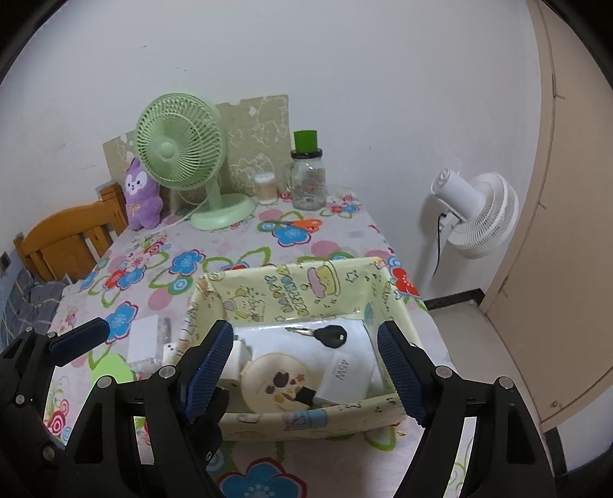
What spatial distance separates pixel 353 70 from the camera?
0.47 m

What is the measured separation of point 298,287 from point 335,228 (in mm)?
259

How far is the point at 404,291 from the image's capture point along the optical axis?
33.5cm

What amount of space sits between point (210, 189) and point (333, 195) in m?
0.32

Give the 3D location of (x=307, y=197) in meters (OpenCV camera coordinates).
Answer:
(0.006, -0.150, 0.530)

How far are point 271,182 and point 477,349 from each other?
1.24 metres

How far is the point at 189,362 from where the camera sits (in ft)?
0.26

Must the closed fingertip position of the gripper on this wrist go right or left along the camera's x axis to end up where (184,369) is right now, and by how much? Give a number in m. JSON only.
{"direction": "left", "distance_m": 0.046}

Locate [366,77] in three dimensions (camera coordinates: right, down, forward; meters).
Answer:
(0.167, -0.502, 0.478)

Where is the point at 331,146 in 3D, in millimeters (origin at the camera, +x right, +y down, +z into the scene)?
(74, -326, 601)

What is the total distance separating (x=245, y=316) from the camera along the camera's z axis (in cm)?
27.1

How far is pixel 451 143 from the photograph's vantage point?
602 millimetres

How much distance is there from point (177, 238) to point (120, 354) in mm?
318

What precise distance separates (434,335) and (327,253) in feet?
0.76

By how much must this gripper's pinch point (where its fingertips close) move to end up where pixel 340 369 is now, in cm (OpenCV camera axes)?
(3.4, 6.7, 8.2)

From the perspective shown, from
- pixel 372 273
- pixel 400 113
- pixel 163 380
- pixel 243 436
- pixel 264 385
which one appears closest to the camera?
pixel 163 380

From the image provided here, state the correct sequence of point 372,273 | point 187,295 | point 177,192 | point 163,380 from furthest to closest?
point 177,192 > point 187,295 > point 372,273 > point 163,380

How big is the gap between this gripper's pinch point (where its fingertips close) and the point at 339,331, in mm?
155

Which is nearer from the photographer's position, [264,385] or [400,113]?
[264,385]

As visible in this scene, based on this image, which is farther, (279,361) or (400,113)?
(400,113)

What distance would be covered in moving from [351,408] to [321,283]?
0.14m

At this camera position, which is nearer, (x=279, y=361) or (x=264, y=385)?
(x=264, y=385)

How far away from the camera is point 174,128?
0.33 m

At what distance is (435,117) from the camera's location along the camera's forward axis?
0.55 metres

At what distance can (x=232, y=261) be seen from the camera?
0.42 m

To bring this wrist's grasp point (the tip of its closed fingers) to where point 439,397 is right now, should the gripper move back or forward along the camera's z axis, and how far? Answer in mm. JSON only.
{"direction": "back", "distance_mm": 68}

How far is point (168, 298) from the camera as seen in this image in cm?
34.7
